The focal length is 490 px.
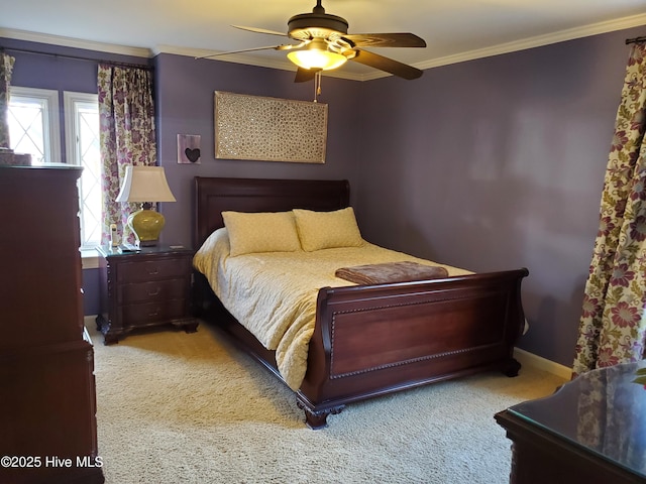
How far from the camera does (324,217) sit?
4.40 m

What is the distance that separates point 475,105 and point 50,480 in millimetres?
3684

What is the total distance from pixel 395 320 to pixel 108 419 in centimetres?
166

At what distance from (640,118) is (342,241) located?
93.6 inches

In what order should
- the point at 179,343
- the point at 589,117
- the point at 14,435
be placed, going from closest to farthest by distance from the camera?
the point at 14,435, the point at 589,117, the point at 179,343

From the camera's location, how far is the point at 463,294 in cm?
306

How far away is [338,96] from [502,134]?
5.99 feet

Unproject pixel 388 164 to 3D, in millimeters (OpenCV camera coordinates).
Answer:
(642, -762, 4824)

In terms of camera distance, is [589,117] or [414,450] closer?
[414,450]

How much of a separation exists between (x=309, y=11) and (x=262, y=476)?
262cm

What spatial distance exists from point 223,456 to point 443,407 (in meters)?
1.32

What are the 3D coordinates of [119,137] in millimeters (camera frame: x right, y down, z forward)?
(-1709, -878, 4109)

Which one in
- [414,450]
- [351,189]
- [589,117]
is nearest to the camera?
[414,450]

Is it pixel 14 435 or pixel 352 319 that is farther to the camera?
pixel 352 319

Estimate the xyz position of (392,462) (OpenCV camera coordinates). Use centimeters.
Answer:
(33, 106, 235)

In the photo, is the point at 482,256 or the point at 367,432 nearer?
the point at 367,432

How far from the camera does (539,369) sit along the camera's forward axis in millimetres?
3535

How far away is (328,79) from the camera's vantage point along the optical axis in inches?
192

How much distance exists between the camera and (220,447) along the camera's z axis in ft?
7.95

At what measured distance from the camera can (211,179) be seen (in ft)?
14.1

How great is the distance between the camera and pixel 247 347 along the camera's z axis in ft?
11.5

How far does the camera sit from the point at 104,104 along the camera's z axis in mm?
4043

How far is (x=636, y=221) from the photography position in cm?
286
